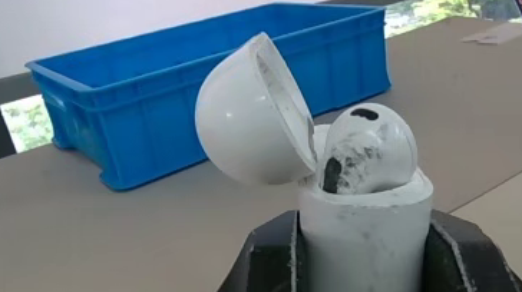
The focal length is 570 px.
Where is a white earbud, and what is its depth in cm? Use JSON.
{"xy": [369, 156], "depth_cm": 8.0}
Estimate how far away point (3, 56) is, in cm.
64.9
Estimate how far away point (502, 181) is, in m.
0.362
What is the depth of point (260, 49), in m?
0.083
